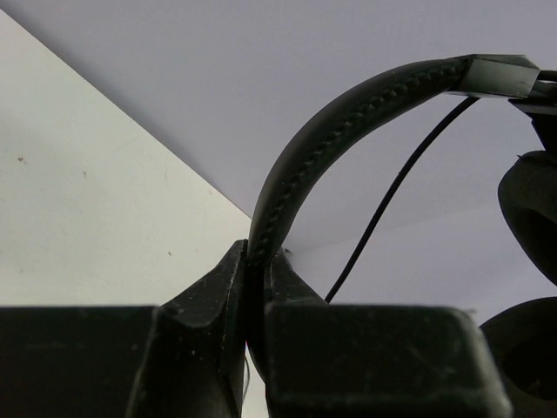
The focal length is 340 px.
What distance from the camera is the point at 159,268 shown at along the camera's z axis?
0.63 metres

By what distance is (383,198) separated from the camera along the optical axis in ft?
2.68

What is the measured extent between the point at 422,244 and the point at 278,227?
85.5 cm

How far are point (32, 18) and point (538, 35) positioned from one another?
77.7 centimetres

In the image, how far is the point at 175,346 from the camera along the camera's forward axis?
0.04 m

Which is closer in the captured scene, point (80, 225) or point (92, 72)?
point (80, 225)

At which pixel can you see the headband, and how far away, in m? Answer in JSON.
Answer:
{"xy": [348, 112], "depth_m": 0.103}

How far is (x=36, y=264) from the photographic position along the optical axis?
45.5cm

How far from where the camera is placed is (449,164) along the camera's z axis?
2.394 ft

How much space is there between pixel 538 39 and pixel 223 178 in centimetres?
62.5

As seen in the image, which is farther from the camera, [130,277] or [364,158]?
[364,158]

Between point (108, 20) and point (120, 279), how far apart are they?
408mm

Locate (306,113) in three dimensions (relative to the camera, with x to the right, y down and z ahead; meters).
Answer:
(0.066, -0.187, 0.647)

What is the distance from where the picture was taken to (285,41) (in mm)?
536

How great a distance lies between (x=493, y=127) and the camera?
25.40 inches

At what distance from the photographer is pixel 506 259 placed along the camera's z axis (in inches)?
29.56

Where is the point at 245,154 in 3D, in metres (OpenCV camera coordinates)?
(-0.057, -0.126, 0.745)

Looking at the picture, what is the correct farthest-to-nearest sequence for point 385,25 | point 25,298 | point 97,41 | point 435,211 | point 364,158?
point 435,211
point 364,158
point 97,41
point 385,25
point 25,298

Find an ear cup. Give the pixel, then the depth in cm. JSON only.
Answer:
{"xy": [531, 209], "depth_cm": 13.5}
